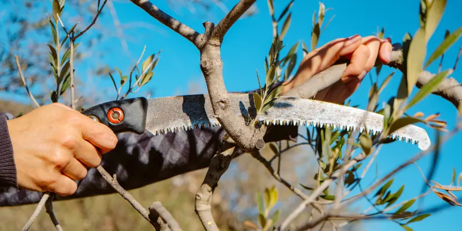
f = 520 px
depth reading for the pruning saw near (240, 104) (mm):
497
